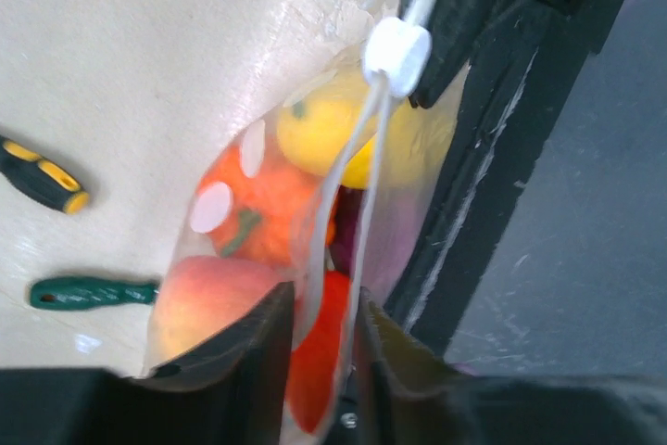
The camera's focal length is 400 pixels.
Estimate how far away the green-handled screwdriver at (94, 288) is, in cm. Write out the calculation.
Real size ~ 2.4 cm
Edges: (94, 276), (94, 308)
Size in pixels = 308 - 276 = 32 px
Distance = focal length * real size / size in pixels = 400 * 2.4 / 32 = 30.0 cm
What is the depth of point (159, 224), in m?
0.33
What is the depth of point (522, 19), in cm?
36.4
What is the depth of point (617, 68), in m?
0.39
